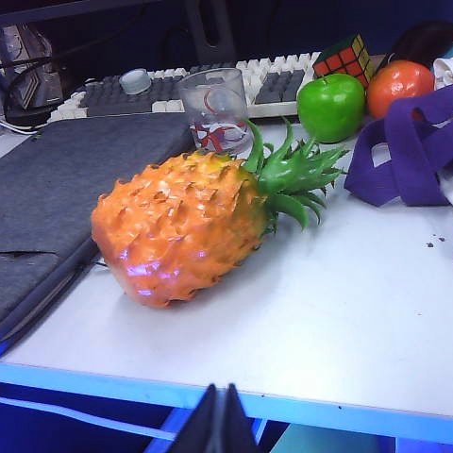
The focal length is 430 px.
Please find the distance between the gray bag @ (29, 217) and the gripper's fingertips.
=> about 425 millimetres
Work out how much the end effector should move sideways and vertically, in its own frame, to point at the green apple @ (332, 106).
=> 81 millimetres right and 58 millimetres down
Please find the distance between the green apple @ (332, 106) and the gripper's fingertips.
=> about 436 millimetres
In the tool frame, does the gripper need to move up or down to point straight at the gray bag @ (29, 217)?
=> down
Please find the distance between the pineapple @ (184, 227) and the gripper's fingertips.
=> about 203 millimetres
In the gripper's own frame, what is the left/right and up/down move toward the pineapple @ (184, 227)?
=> 47 millimetres left and 72 millimetres down
